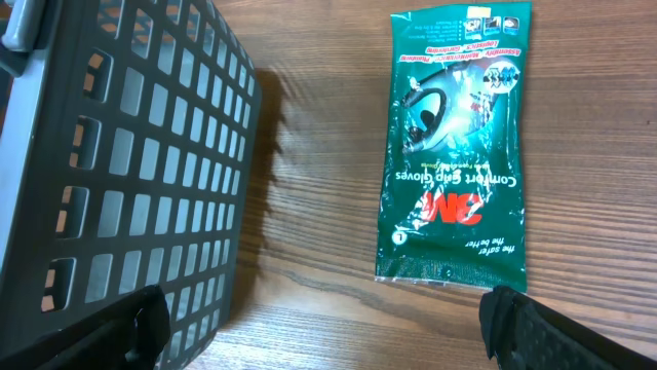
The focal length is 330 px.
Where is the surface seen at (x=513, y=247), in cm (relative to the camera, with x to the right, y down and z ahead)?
(17.5, 5.8, 31.4)

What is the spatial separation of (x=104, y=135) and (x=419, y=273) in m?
0.286

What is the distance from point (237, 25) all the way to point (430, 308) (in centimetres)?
42.2

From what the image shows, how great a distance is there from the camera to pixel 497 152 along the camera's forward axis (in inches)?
12.79

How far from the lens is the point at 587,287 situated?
307 millimetres

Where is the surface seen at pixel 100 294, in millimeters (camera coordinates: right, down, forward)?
(-129, 61, 186)

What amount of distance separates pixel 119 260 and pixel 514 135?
346 mm

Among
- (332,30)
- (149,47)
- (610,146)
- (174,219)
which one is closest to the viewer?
(149,47)

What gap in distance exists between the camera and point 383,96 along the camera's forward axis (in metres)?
0.380

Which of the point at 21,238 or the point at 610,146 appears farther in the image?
the point at 610,146

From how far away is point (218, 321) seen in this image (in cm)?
35.4

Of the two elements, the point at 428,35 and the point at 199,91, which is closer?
the point at 199,91

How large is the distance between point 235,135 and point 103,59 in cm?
17.2

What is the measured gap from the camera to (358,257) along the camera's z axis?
0.365m

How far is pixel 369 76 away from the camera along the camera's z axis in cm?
38.7

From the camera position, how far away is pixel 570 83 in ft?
1.089

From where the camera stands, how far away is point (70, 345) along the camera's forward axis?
6.2 cm

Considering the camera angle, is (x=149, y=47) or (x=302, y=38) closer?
(x=149, y=47)

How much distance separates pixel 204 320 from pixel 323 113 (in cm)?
25.4

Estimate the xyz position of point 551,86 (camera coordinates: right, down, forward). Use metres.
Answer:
(0.227, -0.101, 0.336)

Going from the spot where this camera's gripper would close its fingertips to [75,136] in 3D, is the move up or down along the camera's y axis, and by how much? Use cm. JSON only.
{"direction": "up", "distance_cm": 5.8}

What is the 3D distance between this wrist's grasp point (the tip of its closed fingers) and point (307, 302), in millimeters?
296

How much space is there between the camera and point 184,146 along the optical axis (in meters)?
0.252

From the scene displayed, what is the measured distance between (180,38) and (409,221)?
0.847 feet

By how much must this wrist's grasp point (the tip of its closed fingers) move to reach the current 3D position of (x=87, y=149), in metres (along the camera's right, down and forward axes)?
(-0.122, -0.052, 0.072)

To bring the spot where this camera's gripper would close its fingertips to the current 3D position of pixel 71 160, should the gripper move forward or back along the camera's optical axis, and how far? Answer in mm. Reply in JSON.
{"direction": "forward", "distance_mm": 63}

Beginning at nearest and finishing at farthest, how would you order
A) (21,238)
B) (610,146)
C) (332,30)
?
(21,238), (610,146), (332,30)
